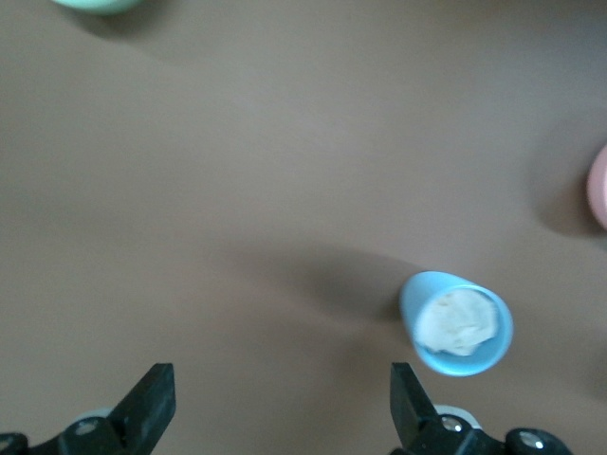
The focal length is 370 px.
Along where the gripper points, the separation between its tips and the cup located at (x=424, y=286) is 17.5 cm.
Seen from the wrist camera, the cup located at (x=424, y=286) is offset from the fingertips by 11.9 cm to the right.
